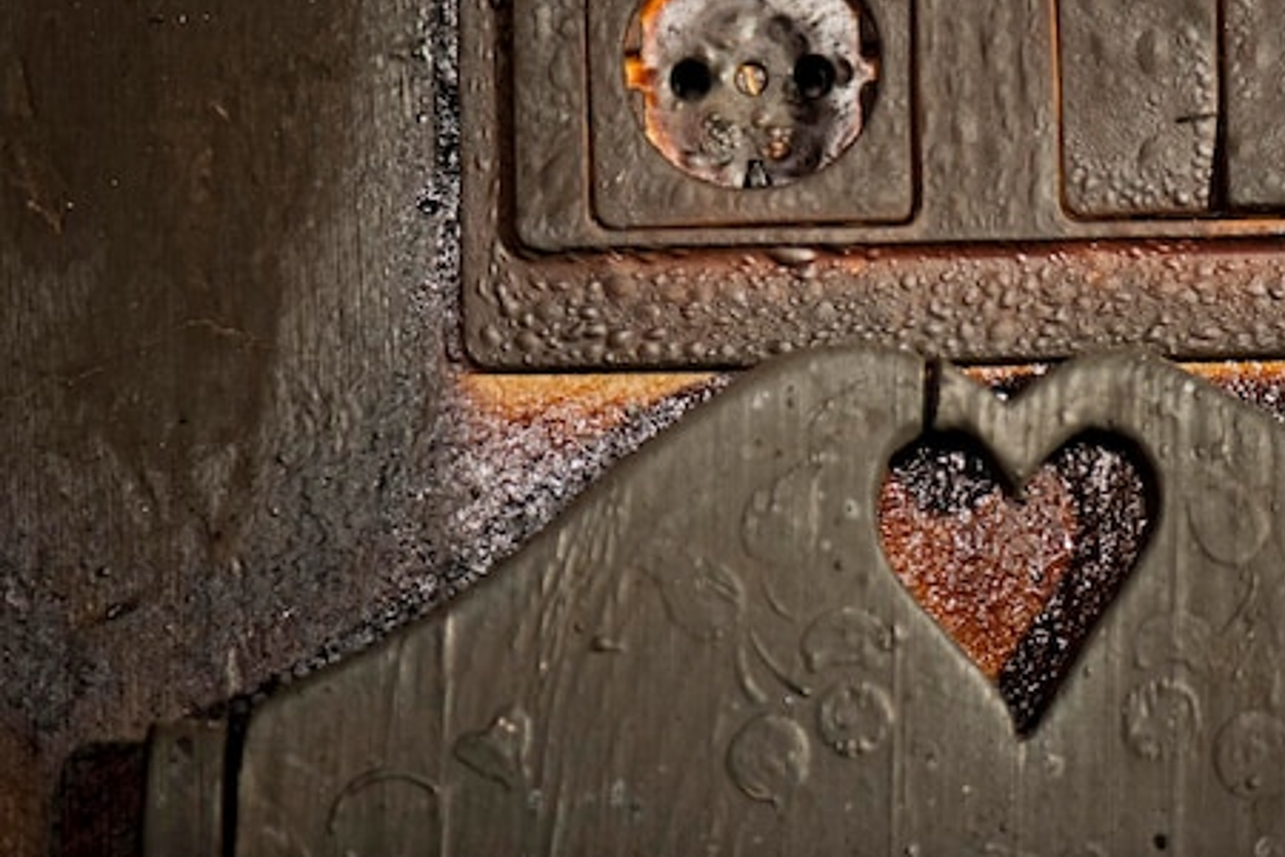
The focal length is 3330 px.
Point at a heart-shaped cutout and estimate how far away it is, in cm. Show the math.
Pixel: (1015, 552)
Opposite edges: (889, 472), (1103, 607)
Apparent size = sqrt((1103 - 889)^2 + (607 - 472)^2) = 253 px
Actual size ≈ 3.9 cm
Distance from the camera = focal length * actual size / apparent size = 3330 * 3.9 / 253 = 51.3 cm
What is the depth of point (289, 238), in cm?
51.9
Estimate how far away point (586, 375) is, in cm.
51.9
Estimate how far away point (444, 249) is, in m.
0.522
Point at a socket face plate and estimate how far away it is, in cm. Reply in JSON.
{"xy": [1026, 64], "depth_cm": 51.8}
